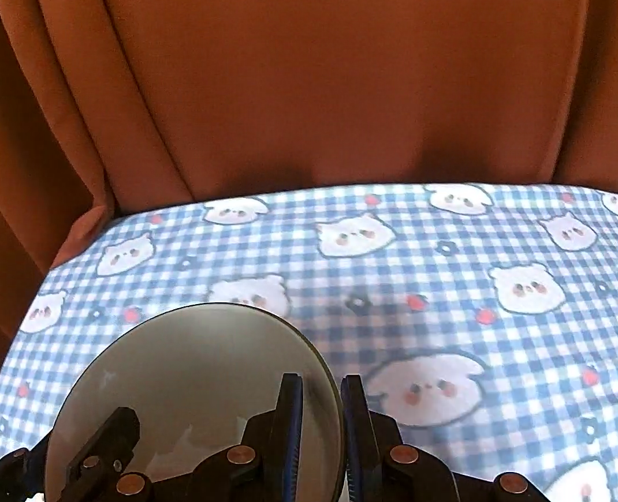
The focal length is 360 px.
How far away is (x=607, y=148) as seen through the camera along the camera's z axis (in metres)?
0.44

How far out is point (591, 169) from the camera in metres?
0.48

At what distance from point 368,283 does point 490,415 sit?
0.20 m

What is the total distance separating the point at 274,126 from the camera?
0.47 m

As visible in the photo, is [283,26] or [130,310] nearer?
[283,26]

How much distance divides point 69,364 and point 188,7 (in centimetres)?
45.9

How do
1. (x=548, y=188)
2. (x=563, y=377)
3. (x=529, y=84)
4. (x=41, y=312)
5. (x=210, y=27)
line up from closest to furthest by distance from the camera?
(x=563, y=377) → (x=210, y=27) → (x=529, y=84) → (x=41, y=312) → (x=548, y=188)

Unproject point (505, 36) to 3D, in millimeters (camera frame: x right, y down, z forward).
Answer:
(249, -291, 351)

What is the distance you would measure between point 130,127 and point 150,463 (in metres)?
0.45

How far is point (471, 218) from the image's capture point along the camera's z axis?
18.74 inches

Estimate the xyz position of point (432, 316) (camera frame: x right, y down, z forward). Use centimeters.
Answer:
(13.2, 6.8, 36.0)

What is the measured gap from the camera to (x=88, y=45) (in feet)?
1.09

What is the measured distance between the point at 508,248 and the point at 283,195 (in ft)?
1.11

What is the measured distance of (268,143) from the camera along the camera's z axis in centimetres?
49.7

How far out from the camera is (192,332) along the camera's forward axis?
135 millimetres

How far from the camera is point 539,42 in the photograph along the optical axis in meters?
0.34

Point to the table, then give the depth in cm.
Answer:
(524,305), 35.5 cm

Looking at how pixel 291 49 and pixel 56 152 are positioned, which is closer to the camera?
pixel 291 49
